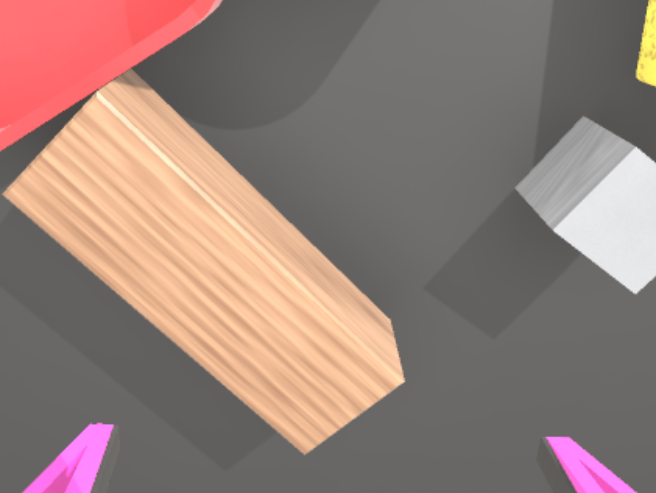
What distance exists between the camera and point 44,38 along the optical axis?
221mm

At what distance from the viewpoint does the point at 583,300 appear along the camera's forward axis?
27.6 centimetres

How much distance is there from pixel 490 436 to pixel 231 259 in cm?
15.7

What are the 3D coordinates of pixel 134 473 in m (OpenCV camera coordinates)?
(-0.091, 0.106, 0.308)

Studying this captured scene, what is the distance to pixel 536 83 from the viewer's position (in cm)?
23.8

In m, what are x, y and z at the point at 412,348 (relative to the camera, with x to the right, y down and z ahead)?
(0.035, 0.043, 0.283)

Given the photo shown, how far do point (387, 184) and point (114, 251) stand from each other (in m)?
0.105

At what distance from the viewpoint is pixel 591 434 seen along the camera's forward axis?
30.4 cm

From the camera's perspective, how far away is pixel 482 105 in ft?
0.789

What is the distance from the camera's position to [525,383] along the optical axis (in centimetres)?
29.2

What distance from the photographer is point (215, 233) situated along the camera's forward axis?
210 millimetres

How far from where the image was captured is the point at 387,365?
0.235 meters
